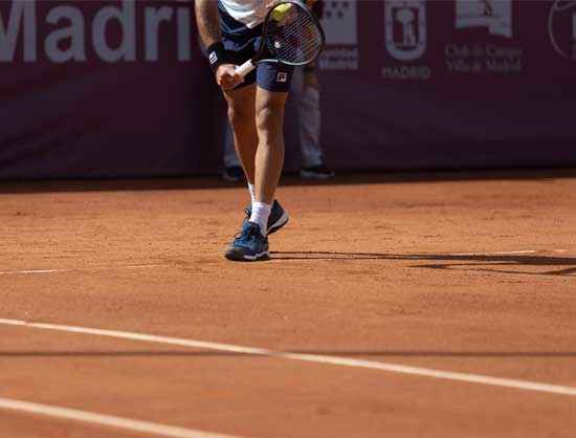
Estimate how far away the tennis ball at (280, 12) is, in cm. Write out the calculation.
Edge pixels: (270, 13), (288, 13)
Actual span ≈ 9.3 cm
Span in the image = 288 - 270 = 18 px
Focal length ≈ 2900 px
Distance from the camera = focal length · actual span / span in the image = 2900 · 9.3 / 18 = 1498.3 cm
